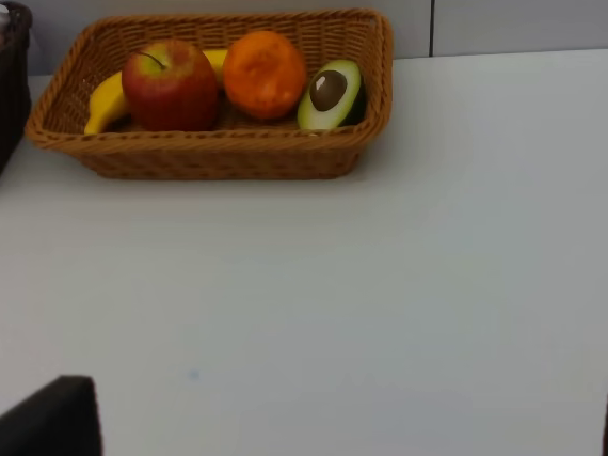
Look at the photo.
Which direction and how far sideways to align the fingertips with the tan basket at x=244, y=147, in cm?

7.1 cm left

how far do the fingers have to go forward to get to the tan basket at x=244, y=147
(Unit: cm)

Roughly 38.2 cm

